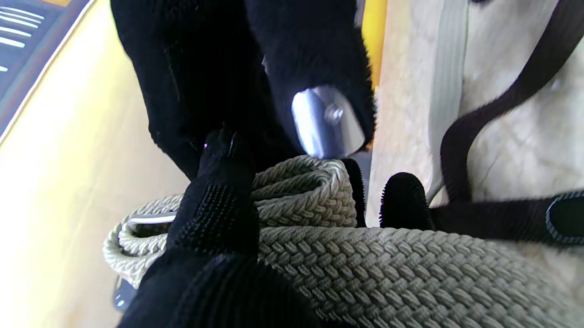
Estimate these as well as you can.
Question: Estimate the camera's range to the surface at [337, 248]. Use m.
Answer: 0.076 m

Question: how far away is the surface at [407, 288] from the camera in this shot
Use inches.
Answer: 2.7 in

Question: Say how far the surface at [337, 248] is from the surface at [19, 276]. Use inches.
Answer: 19.9 in

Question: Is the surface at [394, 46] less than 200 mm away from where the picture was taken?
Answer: No

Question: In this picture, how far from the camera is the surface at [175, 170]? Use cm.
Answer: 43.6 cm

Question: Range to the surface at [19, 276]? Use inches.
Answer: 13.9 in

